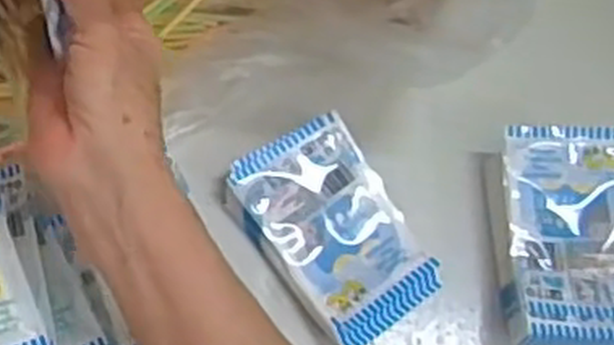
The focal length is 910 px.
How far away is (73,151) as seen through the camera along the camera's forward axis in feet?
1.259

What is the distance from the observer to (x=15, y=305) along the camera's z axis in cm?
42.1

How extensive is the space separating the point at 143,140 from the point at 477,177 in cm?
22.0

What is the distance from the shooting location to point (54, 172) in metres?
0.391

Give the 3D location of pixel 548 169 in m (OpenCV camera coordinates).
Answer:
(0.128, -0.002, 0.511)

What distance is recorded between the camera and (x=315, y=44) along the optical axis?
0.516 meters

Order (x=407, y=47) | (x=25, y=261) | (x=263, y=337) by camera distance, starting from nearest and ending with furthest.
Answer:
(x=263, y=337) → (x=25, y=261) → (x=407, y=47)

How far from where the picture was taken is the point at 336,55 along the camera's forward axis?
0.511 meters

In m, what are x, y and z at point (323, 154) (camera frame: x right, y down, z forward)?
(0.008, -0.010, 0.506)

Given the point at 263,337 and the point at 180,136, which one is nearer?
the point at 263,337

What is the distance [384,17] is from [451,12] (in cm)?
3.8

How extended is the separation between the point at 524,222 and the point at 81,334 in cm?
23.9

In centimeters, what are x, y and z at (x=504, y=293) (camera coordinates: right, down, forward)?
(10.3, 6.4, 50.0)

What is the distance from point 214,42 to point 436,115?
0.134 meters

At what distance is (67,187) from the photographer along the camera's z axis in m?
0.387

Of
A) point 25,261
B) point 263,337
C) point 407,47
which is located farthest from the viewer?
point 407,47

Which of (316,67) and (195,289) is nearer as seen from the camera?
(195,289)

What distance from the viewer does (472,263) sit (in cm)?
52.2

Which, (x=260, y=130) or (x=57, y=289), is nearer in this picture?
(x=57, y=289)

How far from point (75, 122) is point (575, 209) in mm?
275

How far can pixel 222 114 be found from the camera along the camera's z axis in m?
0.507

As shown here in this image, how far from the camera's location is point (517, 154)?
0.510m

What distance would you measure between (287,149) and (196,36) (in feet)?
0.281
